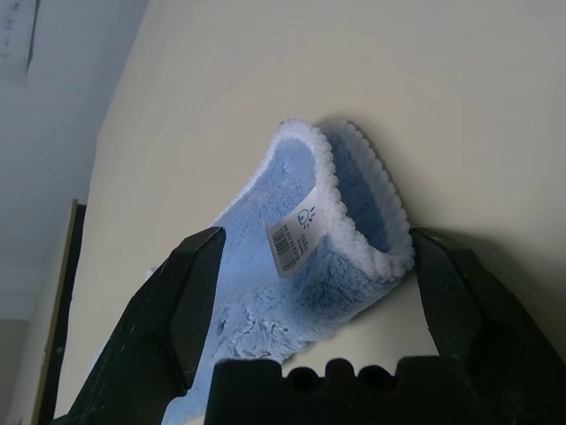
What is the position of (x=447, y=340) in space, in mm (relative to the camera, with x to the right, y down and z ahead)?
(44, 34, 91)

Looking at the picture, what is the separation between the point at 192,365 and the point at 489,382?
7.1 cm

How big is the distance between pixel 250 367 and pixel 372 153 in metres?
0.103

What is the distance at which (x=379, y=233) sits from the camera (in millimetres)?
127

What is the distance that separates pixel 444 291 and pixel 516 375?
0.090 ft

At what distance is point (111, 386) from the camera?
0.211 feet

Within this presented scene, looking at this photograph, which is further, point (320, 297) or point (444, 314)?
point (320, 297)

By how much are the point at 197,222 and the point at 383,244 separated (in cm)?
17.9

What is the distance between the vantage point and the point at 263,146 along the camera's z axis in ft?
0.710

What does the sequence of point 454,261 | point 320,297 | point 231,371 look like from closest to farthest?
1. point 231,371
2. point 454,261
3. point 320,297

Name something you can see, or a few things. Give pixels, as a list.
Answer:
- small printed label [297,232]

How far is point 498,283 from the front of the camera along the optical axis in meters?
0.084

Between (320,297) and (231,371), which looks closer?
(231,371)

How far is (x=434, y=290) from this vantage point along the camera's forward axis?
100 millimetres

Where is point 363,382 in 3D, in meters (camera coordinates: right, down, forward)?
(0.015, 0.031, 0.063)

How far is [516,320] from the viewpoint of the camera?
2.88 inches

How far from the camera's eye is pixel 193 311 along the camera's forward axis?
95mm

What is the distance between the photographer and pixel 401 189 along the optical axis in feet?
0.432
